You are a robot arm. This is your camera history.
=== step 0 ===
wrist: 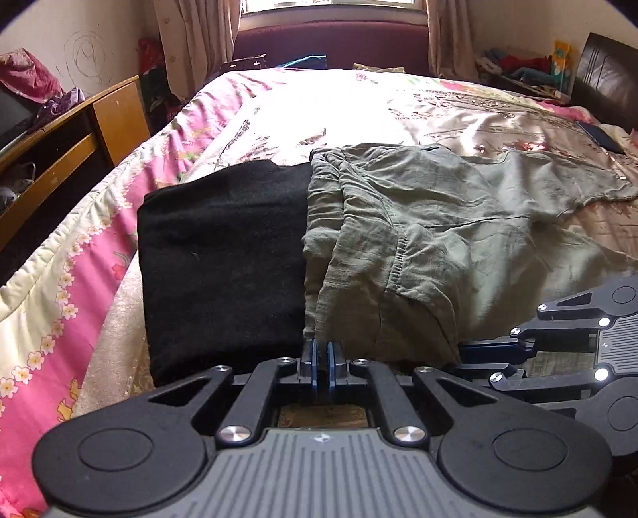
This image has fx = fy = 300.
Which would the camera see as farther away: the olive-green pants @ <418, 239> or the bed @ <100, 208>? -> The bed.
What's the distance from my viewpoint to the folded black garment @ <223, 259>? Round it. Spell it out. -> Twenty centimetres.
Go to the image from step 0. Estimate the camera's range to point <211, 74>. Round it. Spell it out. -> One hundred fifty-four centimetres.
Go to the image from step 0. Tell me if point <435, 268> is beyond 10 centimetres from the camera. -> Yes.
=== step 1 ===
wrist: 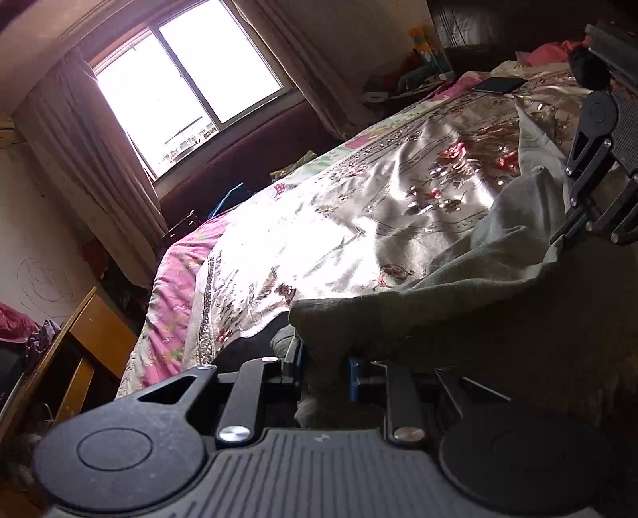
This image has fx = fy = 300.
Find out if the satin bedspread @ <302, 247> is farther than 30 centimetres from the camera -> Yes.
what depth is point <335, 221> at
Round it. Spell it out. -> Fifty-five centimetres.
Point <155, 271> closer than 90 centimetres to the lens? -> No.
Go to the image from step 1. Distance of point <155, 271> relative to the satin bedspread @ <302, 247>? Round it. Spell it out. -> One hundred seventy-four centimetres.
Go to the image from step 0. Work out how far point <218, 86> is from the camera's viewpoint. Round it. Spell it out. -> Eighty-four centimetres.
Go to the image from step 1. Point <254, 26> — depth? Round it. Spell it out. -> One hundred sixty-two centimetres.
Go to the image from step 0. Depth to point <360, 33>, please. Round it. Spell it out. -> One hundred fifty centimetres.
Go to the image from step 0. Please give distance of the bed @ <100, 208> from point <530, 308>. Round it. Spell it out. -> Fifty-six centimetres.
